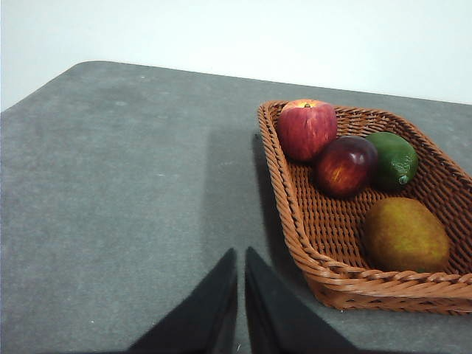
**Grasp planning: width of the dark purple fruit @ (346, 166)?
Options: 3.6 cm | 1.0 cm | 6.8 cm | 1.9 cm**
6.8 cm

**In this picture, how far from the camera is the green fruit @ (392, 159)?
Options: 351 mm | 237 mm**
351 mm

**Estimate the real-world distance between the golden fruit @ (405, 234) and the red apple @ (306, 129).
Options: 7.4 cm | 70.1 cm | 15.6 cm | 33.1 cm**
15.6 cm

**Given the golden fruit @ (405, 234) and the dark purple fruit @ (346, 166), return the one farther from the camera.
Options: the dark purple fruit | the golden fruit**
the dark purple fruit

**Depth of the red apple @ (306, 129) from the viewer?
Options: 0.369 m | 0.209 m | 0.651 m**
0.369 m

